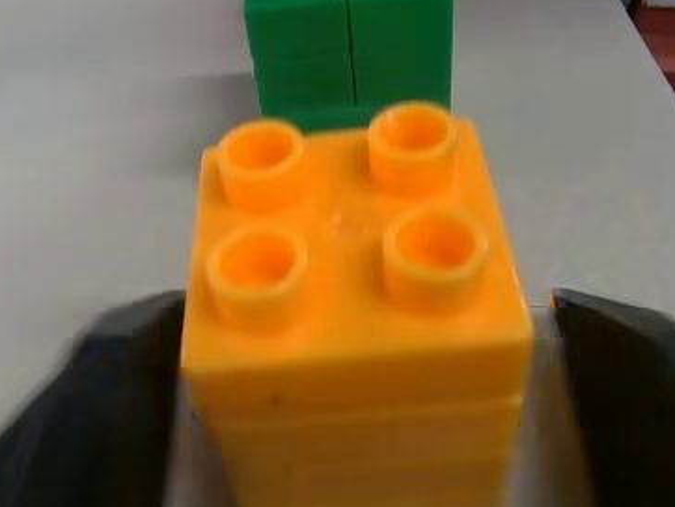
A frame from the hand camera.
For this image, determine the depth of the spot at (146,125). roughly 141 mm
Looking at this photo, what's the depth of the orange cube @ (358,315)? roughly 68 mm
